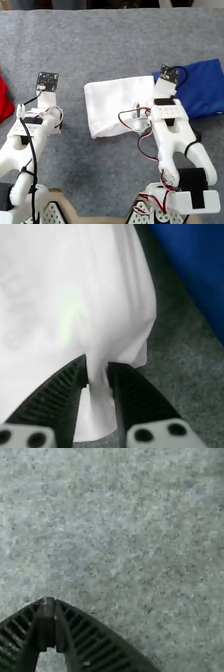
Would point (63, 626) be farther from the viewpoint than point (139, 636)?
No.
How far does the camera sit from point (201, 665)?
14.1 centimetres.
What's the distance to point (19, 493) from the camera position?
13.7 centimetres.
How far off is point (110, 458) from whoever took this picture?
14.2 centimetres.
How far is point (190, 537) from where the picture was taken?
14.3 centimetres.
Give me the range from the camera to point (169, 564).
14.2 centimetres.
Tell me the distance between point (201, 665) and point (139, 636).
2.7 centimetres.
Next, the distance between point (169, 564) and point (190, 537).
1.4 centimetres.
